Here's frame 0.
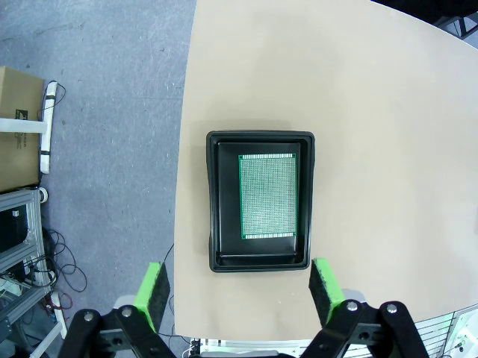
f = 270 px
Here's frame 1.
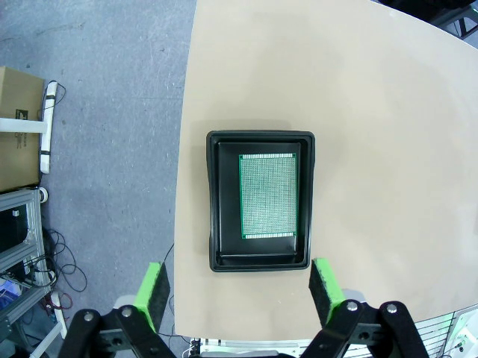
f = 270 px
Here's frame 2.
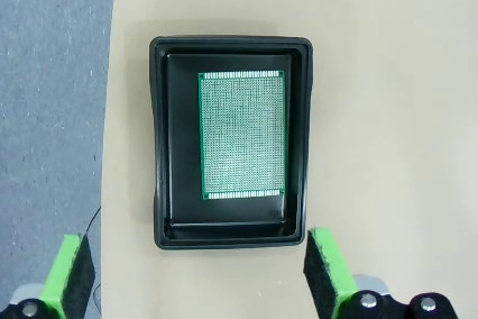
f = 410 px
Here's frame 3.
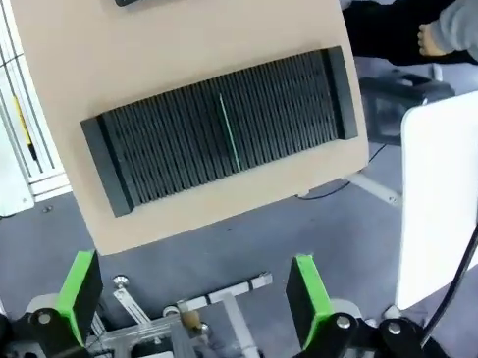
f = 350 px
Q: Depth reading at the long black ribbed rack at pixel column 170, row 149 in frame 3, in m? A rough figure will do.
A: 0.61
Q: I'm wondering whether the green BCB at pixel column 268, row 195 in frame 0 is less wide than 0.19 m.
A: yep
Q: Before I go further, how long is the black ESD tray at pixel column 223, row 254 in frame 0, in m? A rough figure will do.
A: 0.19
